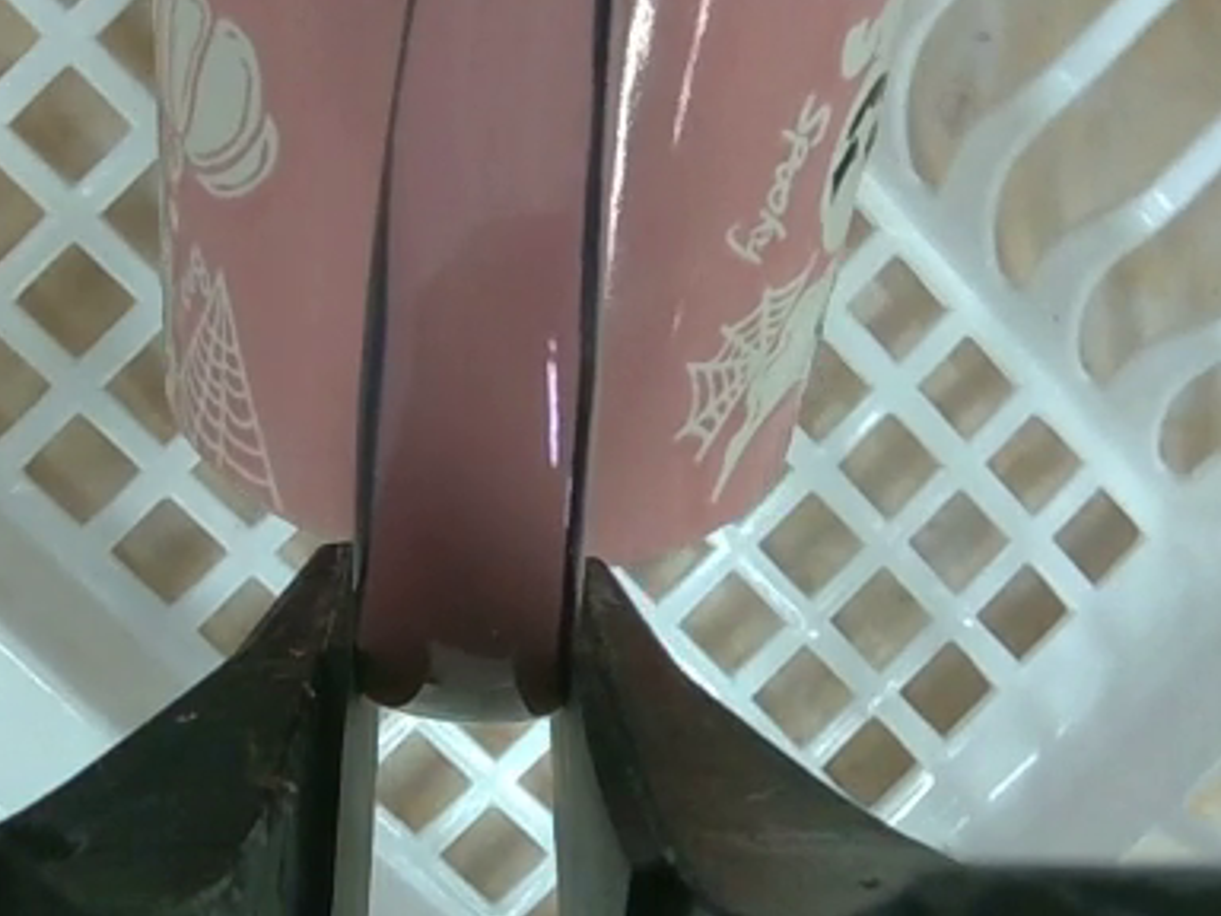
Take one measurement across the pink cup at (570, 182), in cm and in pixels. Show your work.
Real size ≈ 7.1 cm
Edge pixels: (166, 182), (853, 182)
Size in pixels = 853 - 166 = 687 px
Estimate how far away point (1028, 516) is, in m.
0.25
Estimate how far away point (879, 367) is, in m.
0.24
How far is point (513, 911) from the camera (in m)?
0.25
